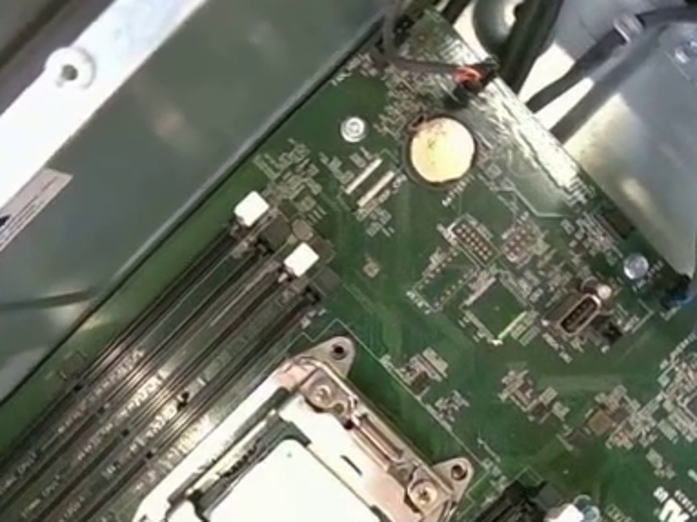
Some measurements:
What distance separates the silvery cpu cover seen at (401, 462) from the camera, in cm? Approximately 22.5 centimeters
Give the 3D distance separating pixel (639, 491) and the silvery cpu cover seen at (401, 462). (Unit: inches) Approximately 3.2 inches
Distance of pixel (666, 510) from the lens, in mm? Approximately 235 millimeters
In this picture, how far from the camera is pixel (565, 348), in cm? Approximately 23.3 centimeters
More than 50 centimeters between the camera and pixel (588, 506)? No
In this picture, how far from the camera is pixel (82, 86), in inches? Approximately 3.1 inches
